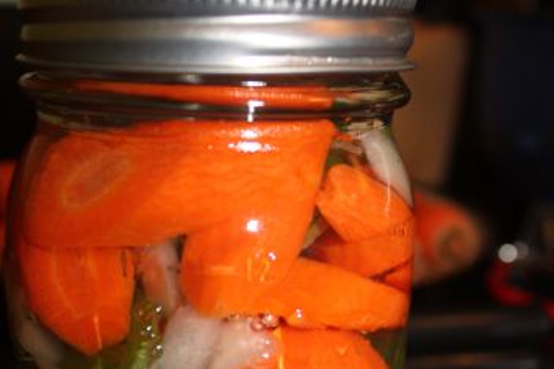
> How wide should I open the fingers to get around the orange carrot slice near (183, 186), in cm? Leave out the unit.
2.6
> What's the length of the vector from the orange carrot slice near (183, 186) to the silver metal jar lid near (212, 17), in cm? Leave out the unit.
3.1
> How far are the glass mason jar near (208, 286) and the sliced white onion near (183, 354) from each other, in cm? Leave out the unit.
1.5
> Next: overall length of the orange carrot slice near (183, 186). (Unit: cm) Leave out the unit.
5.5
